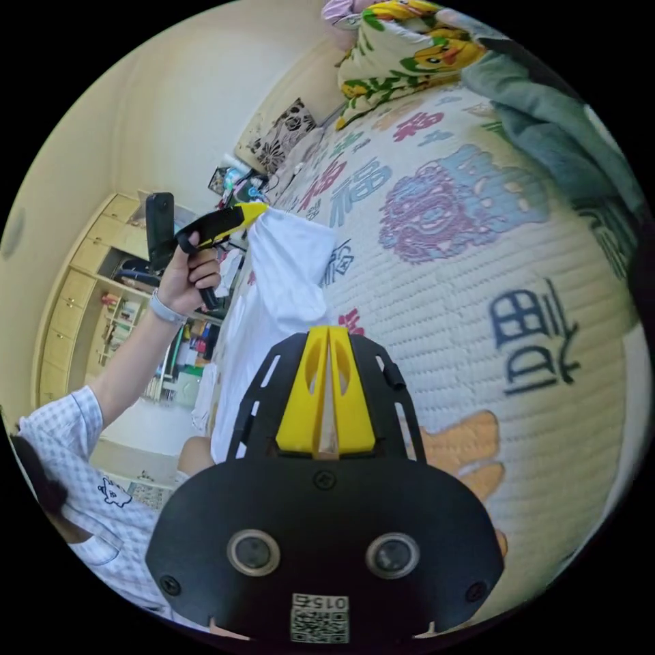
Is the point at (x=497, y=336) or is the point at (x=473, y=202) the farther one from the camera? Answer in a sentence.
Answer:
Of the point at (x=497, y=336) and the point at (x=473, y=202), the more distant from the viewpoint is the point at (x=473, y=202).
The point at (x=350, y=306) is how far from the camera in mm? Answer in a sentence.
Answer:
The photo places the point at (x=350, y=306) at a depth of 208 millimeters.
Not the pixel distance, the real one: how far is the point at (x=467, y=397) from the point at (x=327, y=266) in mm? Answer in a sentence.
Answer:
From the point at (x=467, y=397) to the point at (x=327, y=266) it is 236 millimeters.
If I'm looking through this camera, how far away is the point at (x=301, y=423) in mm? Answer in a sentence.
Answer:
The camera sees the point at (x=301, y=423) at a depth of 65 millimeters.
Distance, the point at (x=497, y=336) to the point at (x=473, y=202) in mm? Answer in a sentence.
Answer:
The actual distance between the point at (x=497, y=336) and the point at (x=473, y=202) is close to 125 millimeters.
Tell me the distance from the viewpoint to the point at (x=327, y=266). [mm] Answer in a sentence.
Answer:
From the lens, the point at (x=327, y=266) is about 270 millimeters away.
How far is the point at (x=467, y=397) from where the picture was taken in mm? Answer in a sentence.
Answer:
The distance between the lens and the point at (x=467, y=397) is 97 millimeters.
